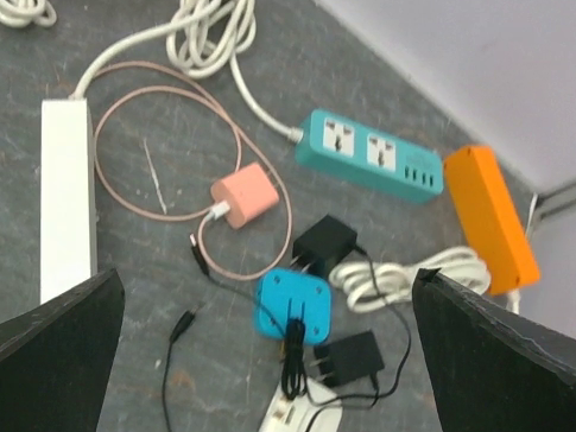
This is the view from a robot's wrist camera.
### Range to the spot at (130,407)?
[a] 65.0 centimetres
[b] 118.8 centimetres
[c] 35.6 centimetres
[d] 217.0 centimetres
c

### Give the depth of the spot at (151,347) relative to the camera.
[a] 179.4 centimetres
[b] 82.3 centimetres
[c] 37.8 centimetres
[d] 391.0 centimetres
c

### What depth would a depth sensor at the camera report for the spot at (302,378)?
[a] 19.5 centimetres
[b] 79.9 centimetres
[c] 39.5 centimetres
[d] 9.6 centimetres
c

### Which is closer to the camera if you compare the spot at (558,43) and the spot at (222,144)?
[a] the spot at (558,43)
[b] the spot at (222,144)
b

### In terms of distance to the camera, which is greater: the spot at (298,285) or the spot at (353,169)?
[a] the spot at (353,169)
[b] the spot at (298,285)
a

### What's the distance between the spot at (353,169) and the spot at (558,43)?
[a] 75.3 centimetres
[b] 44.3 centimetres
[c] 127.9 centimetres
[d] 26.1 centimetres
d

